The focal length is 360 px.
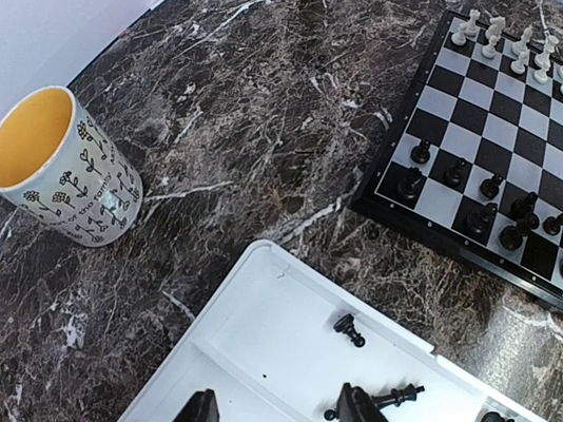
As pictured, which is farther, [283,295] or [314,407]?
[283,295]

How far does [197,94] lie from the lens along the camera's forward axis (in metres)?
0.349

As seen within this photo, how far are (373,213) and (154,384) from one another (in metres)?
0.196

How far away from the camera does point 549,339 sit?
218mm

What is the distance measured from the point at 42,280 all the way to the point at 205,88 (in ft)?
0.821

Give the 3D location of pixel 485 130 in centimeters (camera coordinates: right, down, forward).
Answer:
(17.9, -7.0, 27.8)

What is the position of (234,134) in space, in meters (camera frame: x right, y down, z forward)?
(-0.042, -0.070, 0.323)

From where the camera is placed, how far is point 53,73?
390mm

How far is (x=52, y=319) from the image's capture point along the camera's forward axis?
0.270 meters

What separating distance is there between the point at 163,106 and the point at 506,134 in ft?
1.088

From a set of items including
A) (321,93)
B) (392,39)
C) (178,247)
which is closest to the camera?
(178,247)

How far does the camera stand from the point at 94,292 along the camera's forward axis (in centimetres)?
27.7

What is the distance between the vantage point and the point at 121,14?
430 mm

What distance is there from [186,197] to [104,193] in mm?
75

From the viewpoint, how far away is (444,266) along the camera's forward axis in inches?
10.02

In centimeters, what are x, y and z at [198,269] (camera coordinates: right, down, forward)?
(-6.4, 4.6, 27.5)

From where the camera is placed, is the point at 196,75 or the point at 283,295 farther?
the point at 196,75

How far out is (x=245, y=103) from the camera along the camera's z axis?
337 millimetres

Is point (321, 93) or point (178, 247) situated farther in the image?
point (321, 93)

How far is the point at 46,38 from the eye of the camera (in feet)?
1.162

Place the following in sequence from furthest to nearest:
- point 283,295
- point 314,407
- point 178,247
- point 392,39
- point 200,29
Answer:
point 200,29, point 392,39, point 178,247, point 283,295, point 314,407

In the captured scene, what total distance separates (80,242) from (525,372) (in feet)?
1.224

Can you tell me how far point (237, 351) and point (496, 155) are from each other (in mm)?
259
